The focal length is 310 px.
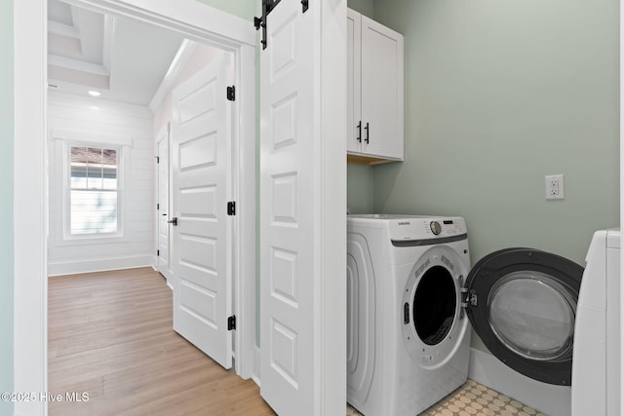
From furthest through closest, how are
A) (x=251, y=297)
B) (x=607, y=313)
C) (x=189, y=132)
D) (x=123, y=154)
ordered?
(x=123, y=154) > (x=189, y=132) > (x=251, y=297) > (x=607, y=313)

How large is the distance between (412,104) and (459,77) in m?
0.34

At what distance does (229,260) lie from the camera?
6.58 feet

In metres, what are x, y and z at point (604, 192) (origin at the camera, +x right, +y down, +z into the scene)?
(1.35, -0.07, 1.43)

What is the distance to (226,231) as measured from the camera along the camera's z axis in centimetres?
202

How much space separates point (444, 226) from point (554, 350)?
0.71 metres

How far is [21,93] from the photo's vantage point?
129 centimetres

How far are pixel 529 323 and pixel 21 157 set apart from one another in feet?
7.75

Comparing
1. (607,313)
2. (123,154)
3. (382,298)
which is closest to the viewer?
(607,313)

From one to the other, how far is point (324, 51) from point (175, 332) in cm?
249

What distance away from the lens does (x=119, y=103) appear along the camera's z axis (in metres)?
5.25

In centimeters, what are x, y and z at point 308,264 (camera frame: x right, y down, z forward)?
(-1, 25, 135)

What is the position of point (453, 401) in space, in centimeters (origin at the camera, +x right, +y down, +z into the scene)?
(77, 105, 169)

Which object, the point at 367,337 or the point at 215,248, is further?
the point at 215,248

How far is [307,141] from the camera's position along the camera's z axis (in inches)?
53.1

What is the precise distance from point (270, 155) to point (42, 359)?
4.42 feet

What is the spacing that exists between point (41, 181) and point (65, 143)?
4.50m

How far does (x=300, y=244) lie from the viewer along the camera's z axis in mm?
1399

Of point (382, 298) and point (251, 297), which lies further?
point (251, 297)

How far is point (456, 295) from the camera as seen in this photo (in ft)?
5.63

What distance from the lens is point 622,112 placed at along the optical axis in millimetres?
529

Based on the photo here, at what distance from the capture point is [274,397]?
160 centimetres

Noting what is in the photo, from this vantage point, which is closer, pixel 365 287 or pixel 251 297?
pixel 365 287
